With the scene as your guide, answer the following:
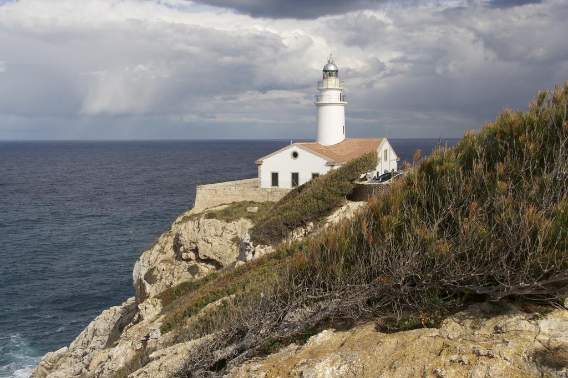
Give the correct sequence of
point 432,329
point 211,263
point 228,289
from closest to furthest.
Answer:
point 432,329
point 228,289
point 211,263

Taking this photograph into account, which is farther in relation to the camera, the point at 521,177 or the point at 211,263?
the point at 211,263

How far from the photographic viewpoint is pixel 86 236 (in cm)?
4366

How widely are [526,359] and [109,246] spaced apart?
131 ft

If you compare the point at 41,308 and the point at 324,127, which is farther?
the point at 324,127

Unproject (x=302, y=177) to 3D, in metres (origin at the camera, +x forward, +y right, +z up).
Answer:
(34.72, 1.44, 0.90)

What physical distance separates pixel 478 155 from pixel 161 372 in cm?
795

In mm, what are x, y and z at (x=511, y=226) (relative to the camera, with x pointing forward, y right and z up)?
(7262, 3675, -610)

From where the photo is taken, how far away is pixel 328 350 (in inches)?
291

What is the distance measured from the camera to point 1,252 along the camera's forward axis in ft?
126

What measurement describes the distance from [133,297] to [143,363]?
62.1 feet

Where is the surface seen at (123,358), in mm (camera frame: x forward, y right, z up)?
(12656, -4512, -4786)

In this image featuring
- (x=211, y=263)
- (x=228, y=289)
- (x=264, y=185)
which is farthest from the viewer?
(x=264, y=185)

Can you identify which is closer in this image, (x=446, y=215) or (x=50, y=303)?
(x=446, y=215)

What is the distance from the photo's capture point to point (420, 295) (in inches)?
304

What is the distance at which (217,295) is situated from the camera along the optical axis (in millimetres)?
13953

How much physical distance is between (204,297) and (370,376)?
8.57 metres

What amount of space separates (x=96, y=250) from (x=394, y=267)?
37.2 metres

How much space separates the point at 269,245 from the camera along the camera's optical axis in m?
20.7

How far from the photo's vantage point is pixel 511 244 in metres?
7.06

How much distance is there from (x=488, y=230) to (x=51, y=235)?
44.8 m

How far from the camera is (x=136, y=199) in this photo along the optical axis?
2473 inches

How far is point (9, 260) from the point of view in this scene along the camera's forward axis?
3638 cm
